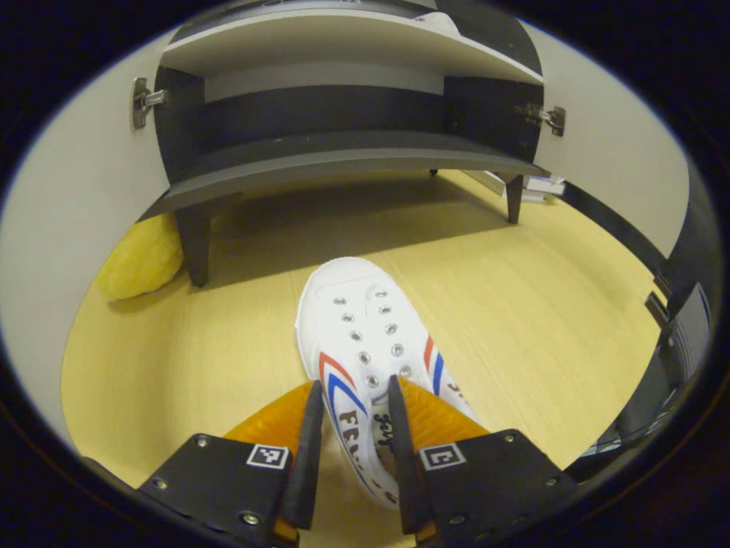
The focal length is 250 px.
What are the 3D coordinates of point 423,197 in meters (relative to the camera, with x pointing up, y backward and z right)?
(0.143, -0.376, 0.097)

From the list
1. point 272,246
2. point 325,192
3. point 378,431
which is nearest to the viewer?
point 378,431

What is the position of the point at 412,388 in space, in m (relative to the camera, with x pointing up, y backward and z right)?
(-0.073, -0.121, 0.027)

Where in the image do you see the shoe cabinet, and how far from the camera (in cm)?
(326,156), 18.0 cm

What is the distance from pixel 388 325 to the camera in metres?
0.160

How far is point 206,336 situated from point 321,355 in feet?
0.398

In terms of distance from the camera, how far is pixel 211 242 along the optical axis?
0.272 meters

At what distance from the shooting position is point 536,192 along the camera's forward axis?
0.407 m

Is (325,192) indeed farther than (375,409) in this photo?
Yes

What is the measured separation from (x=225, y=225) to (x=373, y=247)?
0.218 m

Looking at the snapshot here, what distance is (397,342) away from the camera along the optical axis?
153 mm

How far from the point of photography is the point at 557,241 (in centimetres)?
31.1

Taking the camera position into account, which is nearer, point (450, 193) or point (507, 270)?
point (507, 270)

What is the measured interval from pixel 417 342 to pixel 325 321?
6.4cm

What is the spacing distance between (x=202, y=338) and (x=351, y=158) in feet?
0.708

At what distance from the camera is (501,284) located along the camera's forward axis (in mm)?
235

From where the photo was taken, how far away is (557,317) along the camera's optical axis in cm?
20.2

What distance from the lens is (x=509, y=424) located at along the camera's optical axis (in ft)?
0.415

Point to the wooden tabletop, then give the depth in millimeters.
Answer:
(538, 320), 200 millimeters
